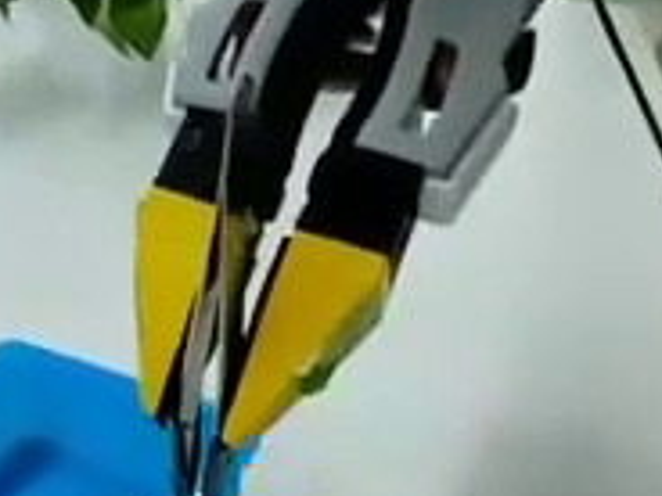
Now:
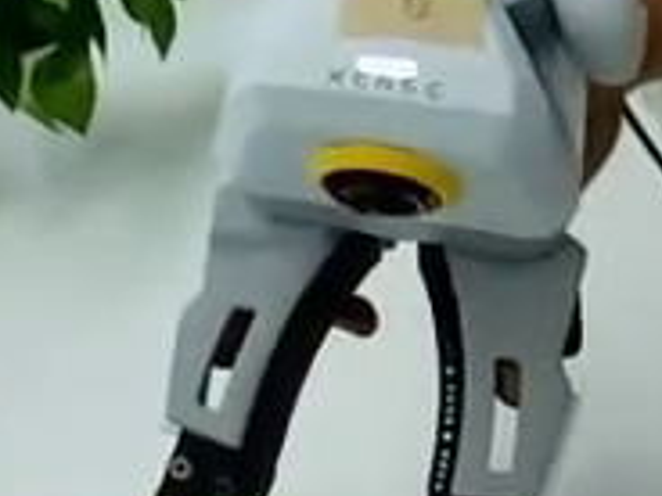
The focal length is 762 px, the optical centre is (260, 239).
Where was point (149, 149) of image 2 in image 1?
hidden
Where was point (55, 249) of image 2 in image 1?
[101, 152]
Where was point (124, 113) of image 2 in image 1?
hidden
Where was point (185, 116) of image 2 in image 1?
hidden
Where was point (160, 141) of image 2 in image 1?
hidden
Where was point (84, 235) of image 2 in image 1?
[130, 145]
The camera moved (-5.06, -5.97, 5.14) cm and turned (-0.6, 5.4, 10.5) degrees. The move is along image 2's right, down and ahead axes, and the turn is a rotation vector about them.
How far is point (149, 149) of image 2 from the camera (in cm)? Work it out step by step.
Match in image 1: hidden, so can't triangulate
Estimated depth ≈ 76.7 cm
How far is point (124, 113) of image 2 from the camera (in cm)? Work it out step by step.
Match in image 1: hidden, so can't triangulate
Estimated depth ≈ 87.6 cm
